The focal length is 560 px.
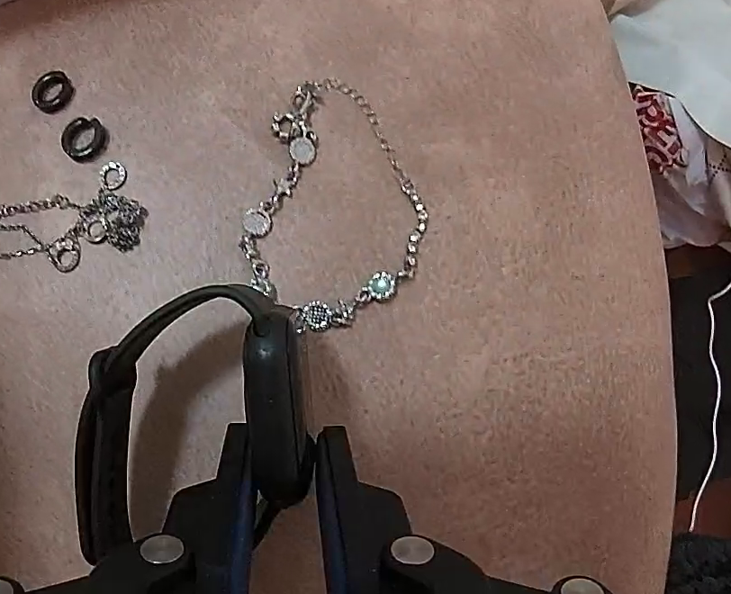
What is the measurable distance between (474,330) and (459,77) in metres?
0.076

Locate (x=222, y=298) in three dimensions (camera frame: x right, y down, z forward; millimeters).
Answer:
(-37, 0, 142)

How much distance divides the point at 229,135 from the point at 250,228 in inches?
1.14

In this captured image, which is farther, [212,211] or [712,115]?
[712,115]

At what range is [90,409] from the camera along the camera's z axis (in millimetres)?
122

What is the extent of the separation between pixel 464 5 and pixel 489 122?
44 millimetres

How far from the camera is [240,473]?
9.6cm

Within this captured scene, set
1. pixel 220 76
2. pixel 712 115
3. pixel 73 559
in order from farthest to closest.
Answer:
pixel 712 115 > pixel 220 76 > pixel 73 559

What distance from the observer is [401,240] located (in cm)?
14.9

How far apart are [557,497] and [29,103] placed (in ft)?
0.654

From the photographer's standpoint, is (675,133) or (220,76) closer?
(220,76)

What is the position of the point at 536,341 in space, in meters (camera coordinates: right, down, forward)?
(0.048, 0.012, 0.149)

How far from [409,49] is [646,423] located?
0.438 feet

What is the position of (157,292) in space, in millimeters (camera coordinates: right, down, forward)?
(-55, -1, 141)

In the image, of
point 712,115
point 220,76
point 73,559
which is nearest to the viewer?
point 73,559

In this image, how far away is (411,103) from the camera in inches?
6.13

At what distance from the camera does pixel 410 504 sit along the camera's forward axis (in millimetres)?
140

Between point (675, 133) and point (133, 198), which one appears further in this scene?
point (675, 133)

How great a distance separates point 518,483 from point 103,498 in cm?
10.7

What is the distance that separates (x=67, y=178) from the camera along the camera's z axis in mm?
143

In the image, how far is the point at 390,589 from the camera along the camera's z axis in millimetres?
72

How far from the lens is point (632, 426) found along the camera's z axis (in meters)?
0.149

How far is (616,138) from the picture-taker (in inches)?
6.36
